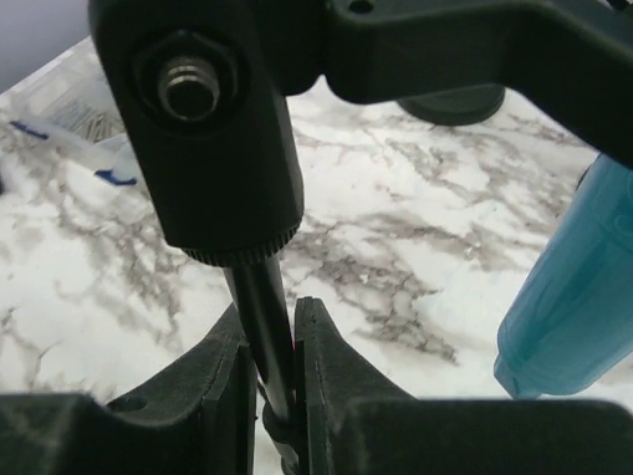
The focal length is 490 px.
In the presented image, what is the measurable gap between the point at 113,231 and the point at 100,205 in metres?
0.036

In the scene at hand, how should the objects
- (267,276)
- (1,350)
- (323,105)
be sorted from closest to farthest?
(267,276) < (1,350) < (323,105)

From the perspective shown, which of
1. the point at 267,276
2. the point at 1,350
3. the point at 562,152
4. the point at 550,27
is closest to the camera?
the point at 550,27

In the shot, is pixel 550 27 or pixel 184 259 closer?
pixel 550 27

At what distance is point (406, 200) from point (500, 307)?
117 millimetres

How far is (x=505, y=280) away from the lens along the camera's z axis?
0.370m

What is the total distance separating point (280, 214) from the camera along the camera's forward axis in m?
0.083

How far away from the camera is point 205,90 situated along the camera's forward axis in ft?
0.209

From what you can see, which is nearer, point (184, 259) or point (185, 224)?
point (185, 224)

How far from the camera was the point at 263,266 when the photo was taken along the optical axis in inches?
3.68

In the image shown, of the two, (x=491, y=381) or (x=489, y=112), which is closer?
(x=491, y=381)

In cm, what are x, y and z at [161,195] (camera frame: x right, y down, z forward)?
(-2.5, -0.7, 7.7)

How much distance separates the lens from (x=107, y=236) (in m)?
0.408

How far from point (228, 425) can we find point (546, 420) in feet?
0.193

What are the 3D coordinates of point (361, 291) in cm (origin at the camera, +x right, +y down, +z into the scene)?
(3.3, 4.1, 36.9)

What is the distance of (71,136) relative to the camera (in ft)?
1.411

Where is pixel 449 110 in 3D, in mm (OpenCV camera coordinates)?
(123, -119, 461)

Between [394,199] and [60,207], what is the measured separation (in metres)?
0.298

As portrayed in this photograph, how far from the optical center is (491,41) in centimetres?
7.4

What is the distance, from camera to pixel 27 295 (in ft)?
1.237

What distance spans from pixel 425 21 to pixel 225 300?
1.051 feet

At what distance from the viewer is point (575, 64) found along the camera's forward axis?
71 mm

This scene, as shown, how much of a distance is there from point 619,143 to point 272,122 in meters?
0.051
